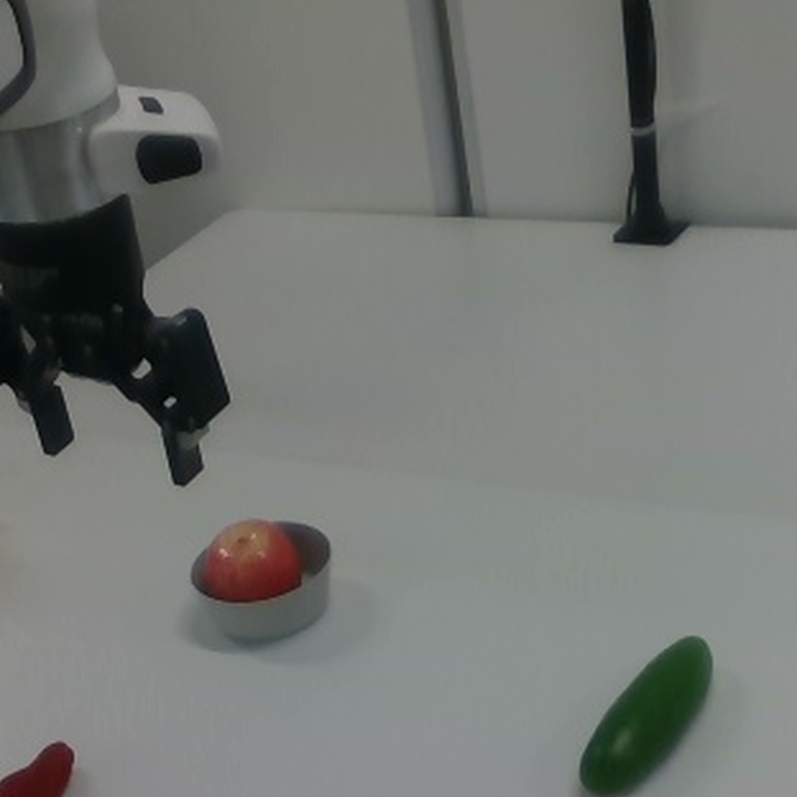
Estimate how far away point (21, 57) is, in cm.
68.5
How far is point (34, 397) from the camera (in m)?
0.882
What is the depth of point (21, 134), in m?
0.730
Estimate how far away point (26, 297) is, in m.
0.793
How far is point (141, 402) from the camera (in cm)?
83.6
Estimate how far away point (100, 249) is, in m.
0.783
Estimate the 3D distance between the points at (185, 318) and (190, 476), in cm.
9.7
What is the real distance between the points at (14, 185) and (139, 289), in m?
0.093
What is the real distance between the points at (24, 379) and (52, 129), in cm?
18.1
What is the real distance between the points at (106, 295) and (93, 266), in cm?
1.8
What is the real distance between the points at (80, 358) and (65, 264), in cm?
7.5
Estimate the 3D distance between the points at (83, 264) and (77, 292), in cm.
1.6
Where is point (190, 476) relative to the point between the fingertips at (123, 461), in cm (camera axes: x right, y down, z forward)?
4.3, 1.0, -3.0
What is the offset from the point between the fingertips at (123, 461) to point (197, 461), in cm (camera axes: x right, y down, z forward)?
4.7, 0.2, -2.9
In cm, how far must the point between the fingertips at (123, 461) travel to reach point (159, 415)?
6.8
